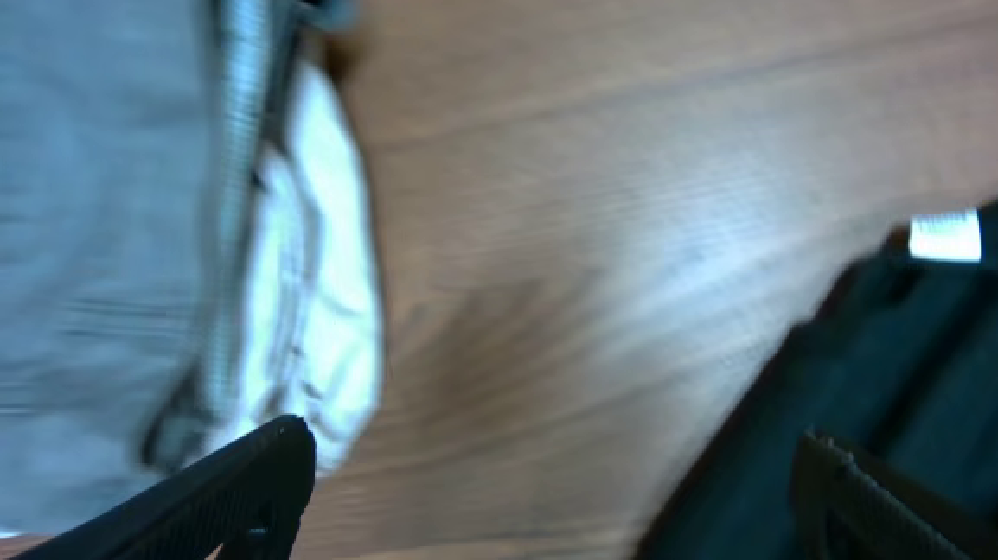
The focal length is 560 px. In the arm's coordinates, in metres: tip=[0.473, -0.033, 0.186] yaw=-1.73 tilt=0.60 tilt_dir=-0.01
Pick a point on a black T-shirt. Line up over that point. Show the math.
Black T-shirt: pixel (934, 336)
Spot straight below the gripper: (589, 368)
Error right in the picture ≈ 0.156 m
Error up in the picture ≈ 0.018 m
Picture right, in the arm's axes = (cos(yaw), sin(yaw)) = (cos(-1.73), sin(-1.73)) = (-0.159, -0.987)
Picture up, in the arm's axes = (-sin(yaw), cos(yaw)) = (0.987, -0.159)
Move = error right * picture right + error up * picture up = 0.156 * (-0.159, -0.987) + 0.018 * (0.987, -0.159) = (-0.007, -0.157) m
Goal = tip + move = (0.473, -0.033) + (-0.007, -0.157) = (0.466, -0.190) m
Distance to move = sqrt((-0.007)^2 + (-0.157)^2) = 0.157 m
Lined up before moving (within 0.02 m)? 0.157 >= 0.02, so no
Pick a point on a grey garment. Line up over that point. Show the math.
Grey garment: pixel (104, 180)
Spot straight below the gripper: (589, 368)
Error right in the picture ≈ -0.184 m
Error up in the picture ≈ 0.075 m
Picture right, in the arm's axes = (cos(yaw), sin(yaw)) = (cos(-1.73), sin(-1.73)) = (-0.159, -0.987)
Picture up, in the arm's axes = (-sin(yaw), cos(yaw)) = (0.987, -0.159)
Move = error right * picture right + error up * picture up = -0.184 * (-0.159, -0.987) + 0.075 * (0.987, -0.159) = (0.103, 0.170) m
Goal = tip + move = (0.473, -0.033) + (0.103, 0.170) = (0.576, 0.137) m
Distance to move = sqrt(0.103^2 + 0.170^2) = 0.199 m
Lined up before moving (within 0.02 m)? 0.199 >= 0.02, so no
